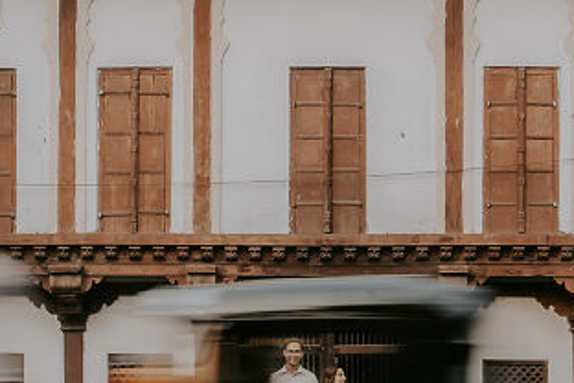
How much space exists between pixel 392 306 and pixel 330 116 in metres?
8.14

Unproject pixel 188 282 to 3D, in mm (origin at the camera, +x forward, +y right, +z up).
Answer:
(24528, -1205, -1116)

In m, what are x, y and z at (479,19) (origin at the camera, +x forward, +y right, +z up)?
(24.76, 2.39, 2.14)

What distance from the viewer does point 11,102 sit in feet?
82.0

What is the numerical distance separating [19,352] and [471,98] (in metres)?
6.50

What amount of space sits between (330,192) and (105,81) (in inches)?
123

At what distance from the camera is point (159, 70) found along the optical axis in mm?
24916

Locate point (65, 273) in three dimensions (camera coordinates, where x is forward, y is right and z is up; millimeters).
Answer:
(24583, -2714, -1003)

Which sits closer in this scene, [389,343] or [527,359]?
[389,343]

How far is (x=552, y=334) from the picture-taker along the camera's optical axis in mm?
24929

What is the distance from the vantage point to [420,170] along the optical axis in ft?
81.0

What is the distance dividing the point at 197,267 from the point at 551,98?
15.8 feet

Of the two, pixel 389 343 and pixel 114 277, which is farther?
pixel 114 277

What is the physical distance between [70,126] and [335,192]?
3.39 m

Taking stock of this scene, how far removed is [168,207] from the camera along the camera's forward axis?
24803 mm

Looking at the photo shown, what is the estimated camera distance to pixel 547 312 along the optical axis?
2490 centimetres

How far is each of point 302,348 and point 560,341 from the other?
27.4ft

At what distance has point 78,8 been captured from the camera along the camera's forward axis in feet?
82.0

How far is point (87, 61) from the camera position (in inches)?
982

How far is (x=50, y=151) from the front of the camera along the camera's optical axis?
24902mm

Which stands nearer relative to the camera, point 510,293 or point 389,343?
point 389,343
